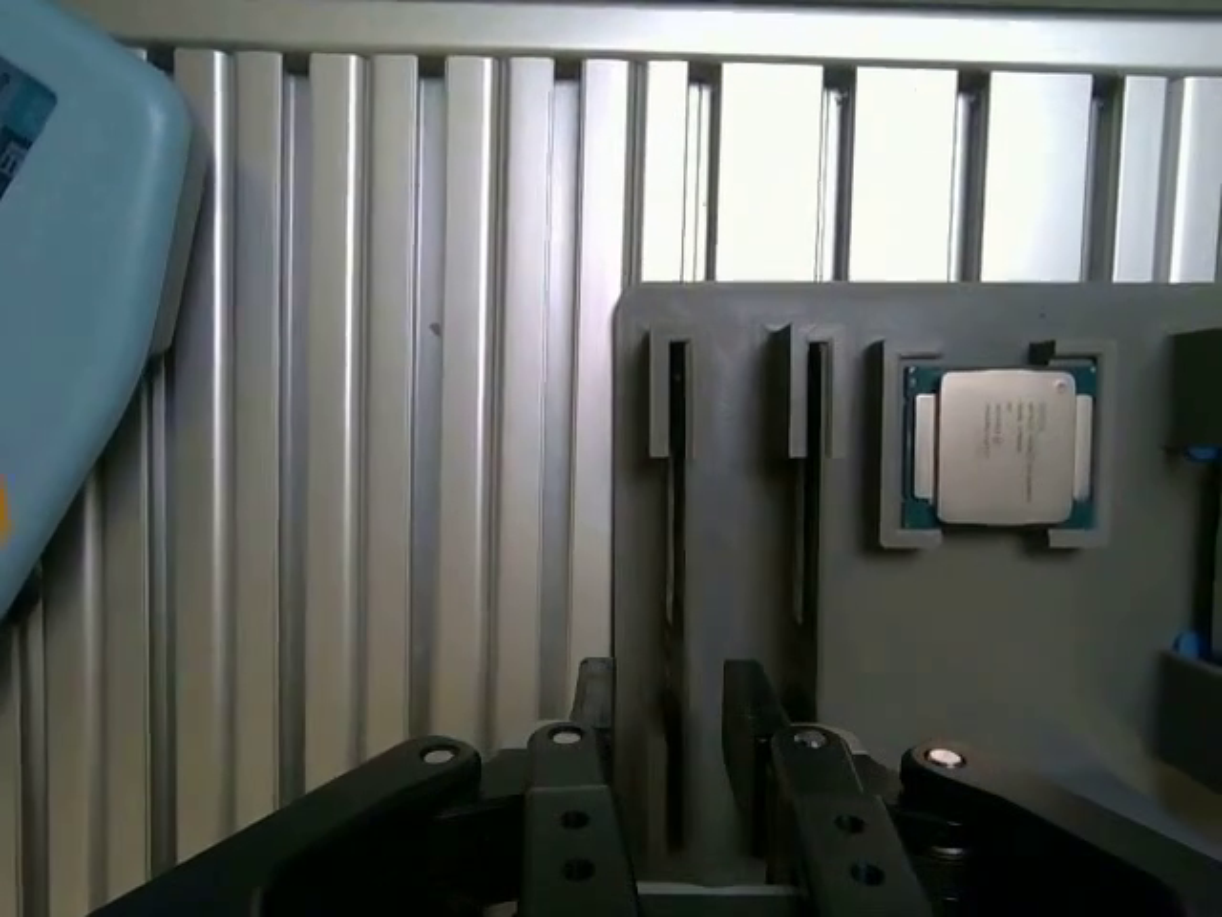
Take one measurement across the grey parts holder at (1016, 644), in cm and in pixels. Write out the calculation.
Real size ≈ 16.9 cm
Opposite edges: (615, 583), (1192, 583)
Size in pixels = 1192 − 615 = 577 px
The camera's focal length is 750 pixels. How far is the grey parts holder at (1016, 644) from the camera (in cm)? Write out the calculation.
Distance from the camera = focal length × real size ÷ size in pixels = 750 × 16.9 ÷ 577 = 22.0 cm
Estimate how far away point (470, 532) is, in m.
0.228
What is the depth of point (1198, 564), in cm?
21.8
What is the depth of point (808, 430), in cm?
20.3
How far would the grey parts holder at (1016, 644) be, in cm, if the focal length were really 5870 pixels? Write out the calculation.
Distance from the camera = focal length × real size ÷ size in pixels = 5870 × 16.9 ÷ 577 = 171.9 cm
